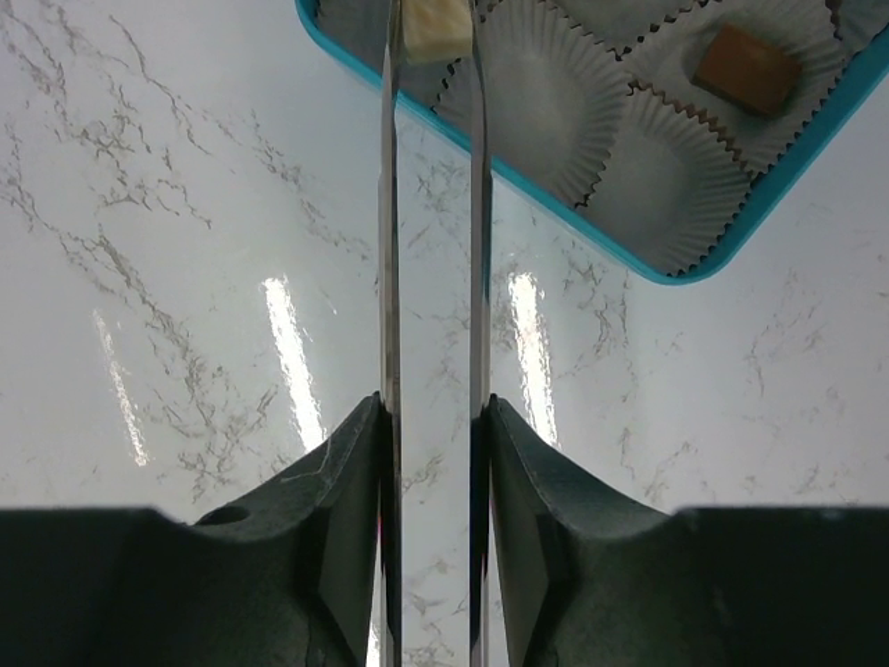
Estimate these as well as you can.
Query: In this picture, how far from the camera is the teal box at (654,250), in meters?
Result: 0.233 m.
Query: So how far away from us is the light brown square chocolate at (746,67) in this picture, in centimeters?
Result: 21.1 cm.
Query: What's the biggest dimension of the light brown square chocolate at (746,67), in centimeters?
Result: 3.8 cm.
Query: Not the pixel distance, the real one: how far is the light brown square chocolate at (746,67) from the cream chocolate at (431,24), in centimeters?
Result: 15.2 cm.
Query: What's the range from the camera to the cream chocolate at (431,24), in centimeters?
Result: 12.7 cm.
